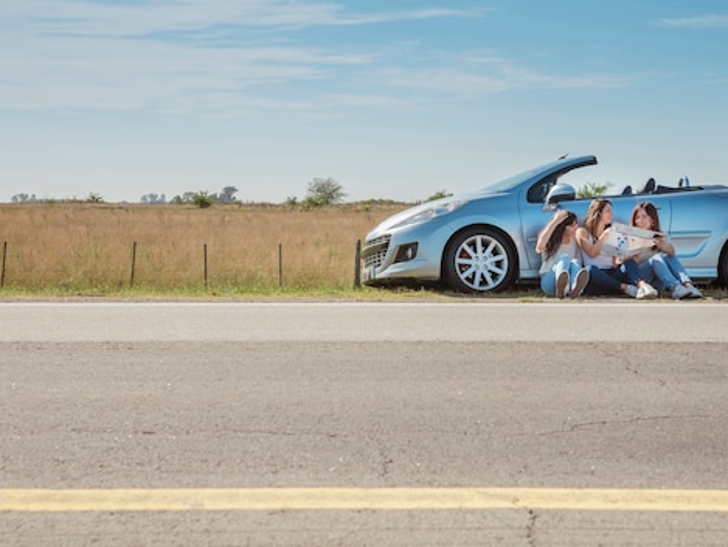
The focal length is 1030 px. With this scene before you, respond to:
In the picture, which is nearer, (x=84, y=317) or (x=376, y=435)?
(x=376, y=435)

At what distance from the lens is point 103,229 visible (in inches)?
1249

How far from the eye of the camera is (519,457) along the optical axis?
15.4ft

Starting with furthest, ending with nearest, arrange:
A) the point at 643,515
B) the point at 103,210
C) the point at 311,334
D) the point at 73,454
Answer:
the point at 103,210, the point at 311,334, the point at 73,454, the point at 643,515

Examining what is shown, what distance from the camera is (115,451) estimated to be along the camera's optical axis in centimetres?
483

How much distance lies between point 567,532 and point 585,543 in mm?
116

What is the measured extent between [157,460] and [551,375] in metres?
2.90

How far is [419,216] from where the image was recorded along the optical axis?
12528 mm

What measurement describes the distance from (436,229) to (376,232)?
1003mm

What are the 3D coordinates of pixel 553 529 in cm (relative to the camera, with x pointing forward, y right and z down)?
(377, 69, 94)

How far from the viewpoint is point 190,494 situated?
4174 millimetres

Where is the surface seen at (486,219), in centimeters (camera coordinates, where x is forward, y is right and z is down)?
(1233, 147, -64)

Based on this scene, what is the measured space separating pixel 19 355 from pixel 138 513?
148 inches

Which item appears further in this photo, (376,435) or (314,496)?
(376,435)

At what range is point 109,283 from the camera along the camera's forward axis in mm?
15355

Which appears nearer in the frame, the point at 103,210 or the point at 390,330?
the point at 390,330

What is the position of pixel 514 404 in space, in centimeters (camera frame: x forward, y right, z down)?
(574, 84, 73)

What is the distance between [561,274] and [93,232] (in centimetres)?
2083

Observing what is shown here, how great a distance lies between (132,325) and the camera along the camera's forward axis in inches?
355

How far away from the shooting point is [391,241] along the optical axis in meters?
12.6

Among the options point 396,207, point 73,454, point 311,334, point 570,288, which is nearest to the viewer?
point 73,454

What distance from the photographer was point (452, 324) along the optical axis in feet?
29.9

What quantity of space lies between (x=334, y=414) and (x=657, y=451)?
66.1 inches
